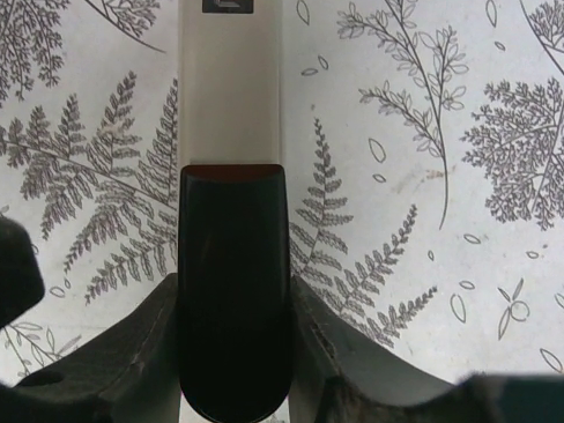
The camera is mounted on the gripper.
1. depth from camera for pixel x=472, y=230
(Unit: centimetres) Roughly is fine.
approximately 17 centimetres
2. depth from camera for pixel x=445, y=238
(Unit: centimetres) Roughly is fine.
approximately 17 centimetres
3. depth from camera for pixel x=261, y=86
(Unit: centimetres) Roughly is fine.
approximately 12 centimetres
